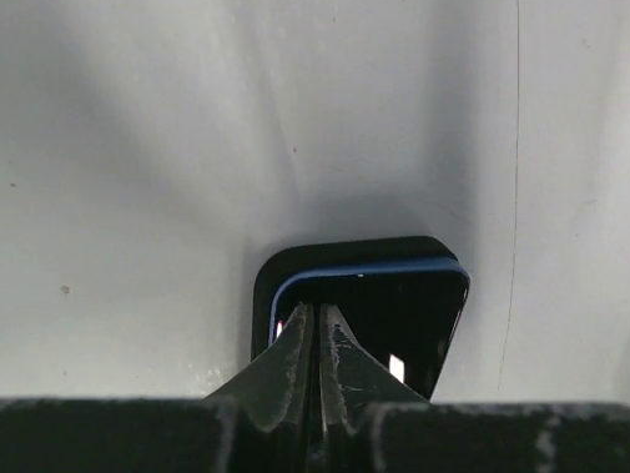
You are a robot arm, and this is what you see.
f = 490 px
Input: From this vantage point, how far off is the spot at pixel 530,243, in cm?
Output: 19.9 cm
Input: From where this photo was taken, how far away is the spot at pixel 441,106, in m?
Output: 0.153 m
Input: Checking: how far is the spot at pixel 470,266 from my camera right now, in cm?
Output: 19.2 cm
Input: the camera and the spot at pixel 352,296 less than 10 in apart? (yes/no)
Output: yes
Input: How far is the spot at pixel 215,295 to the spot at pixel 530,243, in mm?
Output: 130 mm
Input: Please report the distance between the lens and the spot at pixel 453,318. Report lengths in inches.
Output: 6.7 in
